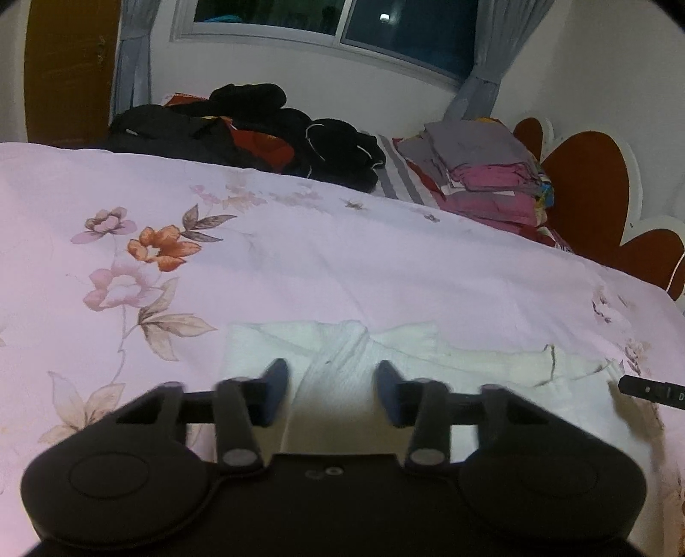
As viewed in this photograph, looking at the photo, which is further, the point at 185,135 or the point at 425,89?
the point at 425,89

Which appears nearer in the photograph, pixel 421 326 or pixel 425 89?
pixel 421 326

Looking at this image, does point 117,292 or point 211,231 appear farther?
point 211,231

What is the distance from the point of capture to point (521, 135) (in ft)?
4.876

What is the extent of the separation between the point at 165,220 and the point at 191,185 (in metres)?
0.068

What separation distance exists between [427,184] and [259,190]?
41.07 inches

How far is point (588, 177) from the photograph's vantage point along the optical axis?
1.045 m

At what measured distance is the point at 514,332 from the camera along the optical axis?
0.893 feet

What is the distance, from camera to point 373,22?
1250 mm

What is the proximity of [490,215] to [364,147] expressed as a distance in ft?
1.797

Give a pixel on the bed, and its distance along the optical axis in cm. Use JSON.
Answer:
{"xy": [300, 266], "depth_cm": 25.5}

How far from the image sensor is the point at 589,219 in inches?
41.40

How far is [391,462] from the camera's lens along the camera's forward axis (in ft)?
0.200

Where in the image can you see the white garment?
[334, 356]

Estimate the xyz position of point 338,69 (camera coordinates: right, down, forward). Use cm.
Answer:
(1.3, -118.8, 140.7)

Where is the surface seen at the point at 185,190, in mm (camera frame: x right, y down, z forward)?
(-153, -104, 289)

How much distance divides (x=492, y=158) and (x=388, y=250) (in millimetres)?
1191

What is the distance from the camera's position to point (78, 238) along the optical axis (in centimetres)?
20.5

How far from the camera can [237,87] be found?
3.552 feet
